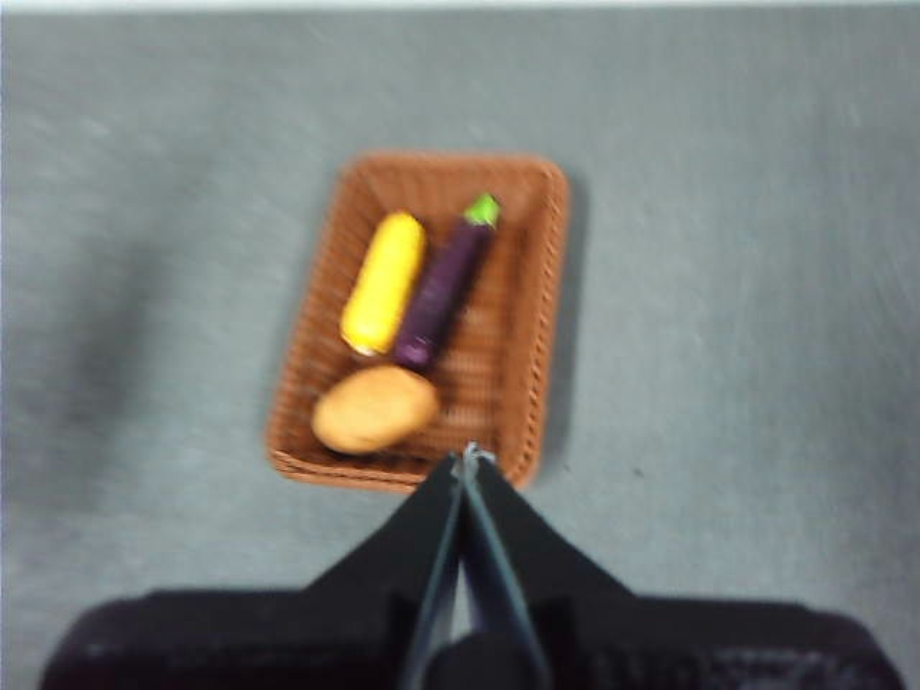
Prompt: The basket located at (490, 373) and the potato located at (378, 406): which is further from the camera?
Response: the basket

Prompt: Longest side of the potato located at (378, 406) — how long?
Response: 8.7 centimeters

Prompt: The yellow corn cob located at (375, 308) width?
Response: 4.5 centimeters

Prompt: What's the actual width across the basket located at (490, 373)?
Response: 19.9 centimeters

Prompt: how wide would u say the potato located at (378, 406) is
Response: 5.9 centimeters

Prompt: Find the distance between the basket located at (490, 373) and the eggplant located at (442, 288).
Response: 8.1 centimeters

